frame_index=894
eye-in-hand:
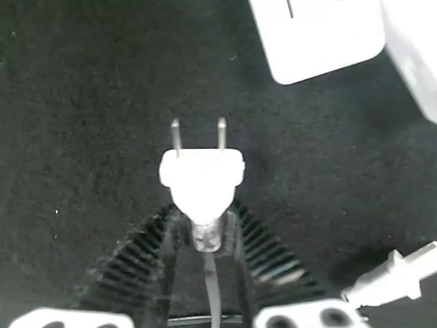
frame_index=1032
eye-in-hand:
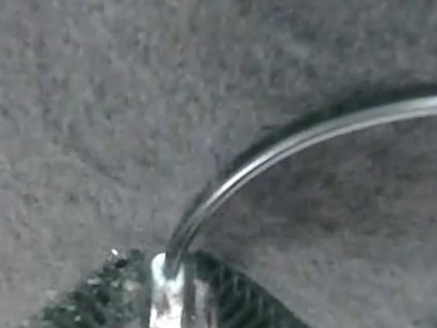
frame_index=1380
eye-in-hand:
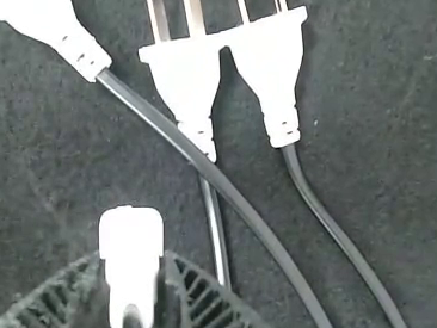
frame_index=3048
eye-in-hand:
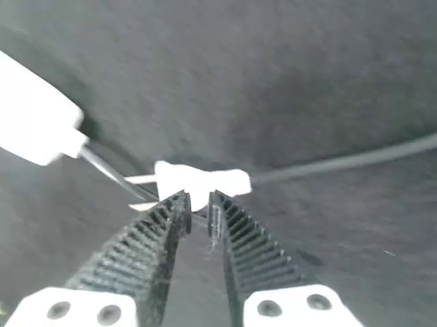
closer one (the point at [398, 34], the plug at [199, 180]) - The point at [398, 34]
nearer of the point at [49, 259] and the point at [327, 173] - The point at [327, 173]
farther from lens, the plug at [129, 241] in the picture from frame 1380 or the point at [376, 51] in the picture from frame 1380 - The point at [376, 51] in the picture from frame 1380
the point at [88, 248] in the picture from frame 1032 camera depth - 141 millimeters
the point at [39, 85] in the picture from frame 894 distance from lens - 131 millimeters
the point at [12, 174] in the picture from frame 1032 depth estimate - 126 millimeters
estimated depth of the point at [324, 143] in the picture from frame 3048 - 135 millimeters
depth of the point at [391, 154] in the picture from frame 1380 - 177 millimeters
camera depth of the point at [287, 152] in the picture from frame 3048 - 139 millimeters
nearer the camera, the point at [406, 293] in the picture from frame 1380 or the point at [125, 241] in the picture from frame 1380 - The point at [125, 241] in the picture from frame 1380
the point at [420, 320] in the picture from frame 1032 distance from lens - 144 millimeters
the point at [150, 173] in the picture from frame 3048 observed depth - 151 millimeters
